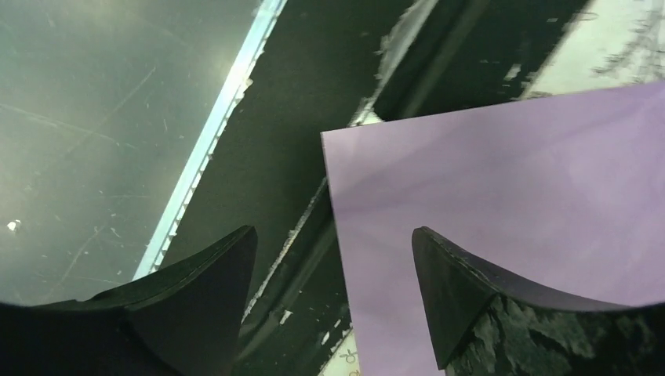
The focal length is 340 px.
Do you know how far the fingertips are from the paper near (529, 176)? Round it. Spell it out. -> eleven centimetres
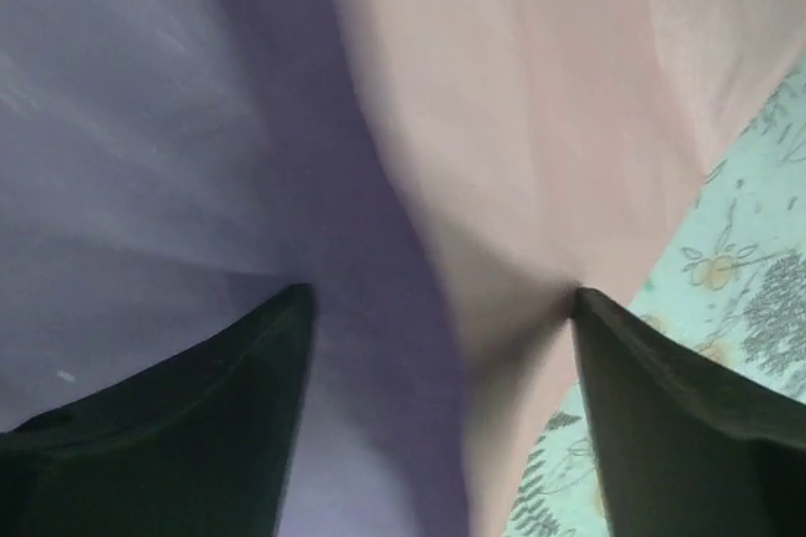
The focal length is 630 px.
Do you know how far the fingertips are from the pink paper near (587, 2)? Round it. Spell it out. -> eight centimetres
